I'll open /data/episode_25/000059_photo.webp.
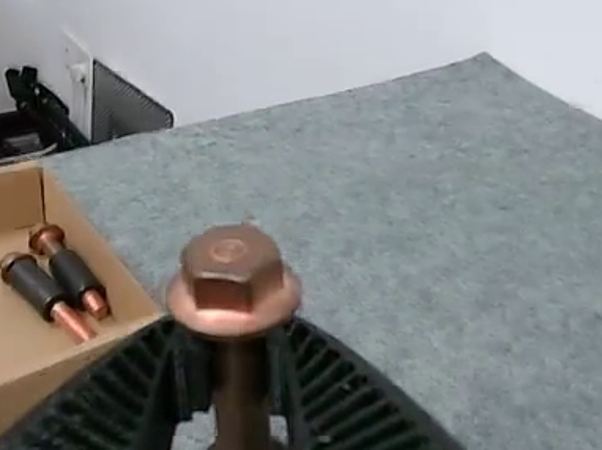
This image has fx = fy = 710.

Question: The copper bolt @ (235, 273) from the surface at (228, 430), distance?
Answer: 1.3 inches

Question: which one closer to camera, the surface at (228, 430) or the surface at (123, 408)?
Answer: the surface at (123, 408)

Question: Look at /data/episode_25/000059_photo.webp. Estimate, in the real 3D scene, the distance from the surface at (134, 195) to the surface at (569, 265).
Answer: 11.9 inches

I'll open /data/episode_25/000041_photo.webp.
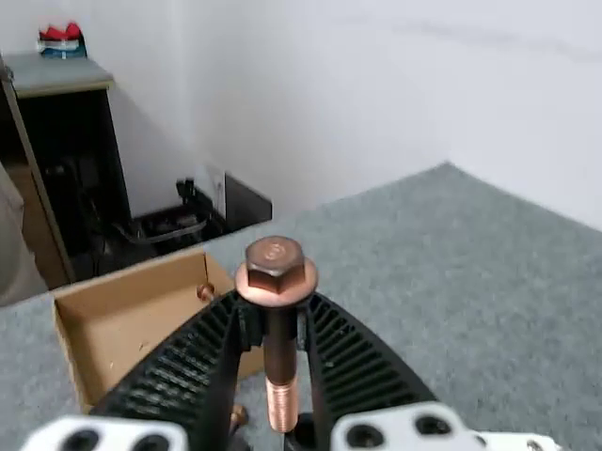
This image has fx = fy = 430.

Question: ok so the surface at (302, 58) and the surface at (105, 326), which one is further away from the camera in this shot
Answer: the surface at (302, 58)

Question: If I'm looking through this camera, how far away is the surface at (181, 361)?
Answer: 3.8 inches

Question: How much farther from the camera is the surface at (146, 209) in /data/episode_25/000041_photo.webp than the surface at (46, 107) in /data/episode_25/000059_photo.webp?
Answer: 9.7 inches

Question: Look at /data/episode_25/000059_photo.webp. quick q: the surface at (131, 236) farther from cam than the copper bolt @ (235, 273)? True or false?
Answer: true

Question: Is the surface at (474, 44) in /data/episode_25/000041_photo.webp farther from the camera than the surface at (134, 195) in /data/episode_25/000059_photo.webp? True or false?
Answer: true

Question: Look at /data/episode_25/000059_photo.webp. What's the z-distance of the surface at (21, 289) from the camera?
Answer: 16.2 inches

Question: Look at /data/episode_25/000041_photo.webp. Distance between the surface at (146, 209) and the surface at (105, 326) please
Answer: 53.7 inches

